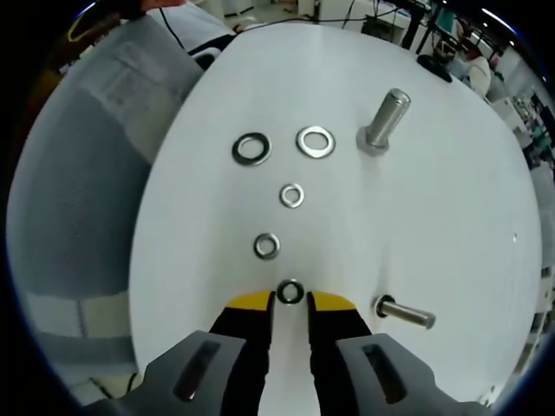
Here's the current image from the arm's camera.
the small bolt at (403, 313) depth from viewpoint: 8.2 centimeters.
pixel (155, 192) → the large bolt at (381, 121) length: 21.0 centimeters.
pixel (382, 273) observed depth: 12.3 centimeters.
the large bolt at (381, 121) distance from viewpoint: 11.8 centimeters.
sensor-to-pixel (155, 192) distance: 14.6 centimeters.
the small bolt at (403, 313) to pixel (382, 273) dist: 4.4 centimeters.
